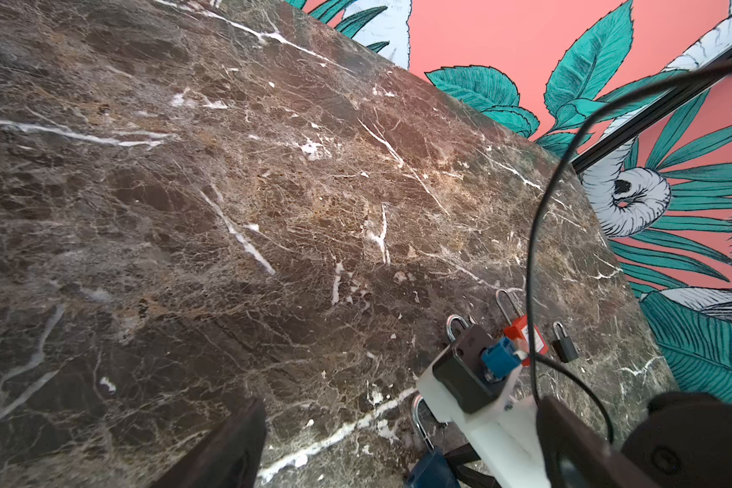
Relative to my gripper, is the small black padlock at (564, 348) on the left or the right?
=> right
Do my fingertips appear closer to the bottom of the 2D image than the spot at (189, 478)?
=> no
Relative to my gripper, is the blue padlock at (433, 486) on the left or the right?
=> right
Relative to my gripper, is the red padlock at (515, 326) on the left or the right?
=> right
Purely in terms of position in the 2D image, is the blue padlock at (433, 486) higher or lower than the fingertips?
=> lower
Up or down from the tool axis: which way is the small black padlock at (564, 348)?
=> down
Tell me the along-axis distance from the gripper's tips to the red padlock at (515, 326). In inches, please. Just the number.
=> 7.8
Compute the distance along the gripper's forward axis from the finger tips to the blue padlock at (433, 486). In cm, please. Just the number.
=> 5.6
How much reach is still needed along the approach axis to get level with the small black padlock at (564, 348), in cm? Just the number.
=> 22.4
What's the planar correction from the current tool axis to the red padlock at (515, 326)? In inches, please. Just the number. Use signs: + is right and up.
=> (5.6, -5.5)
